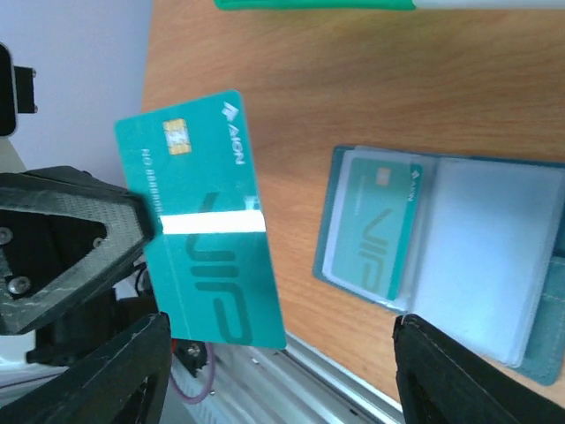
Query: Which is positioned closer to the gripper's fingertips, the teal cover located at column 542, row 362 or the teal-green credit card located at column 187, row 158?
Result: teal-green credit card
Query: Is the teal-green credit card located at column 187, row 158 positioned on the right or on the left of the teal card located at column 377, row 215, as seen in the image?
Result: left
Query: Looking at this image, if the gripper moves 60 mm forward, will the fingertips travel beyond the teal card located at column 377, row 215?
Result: No
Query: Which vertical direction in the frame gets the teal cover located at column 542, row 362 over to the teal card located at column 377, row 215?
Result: up
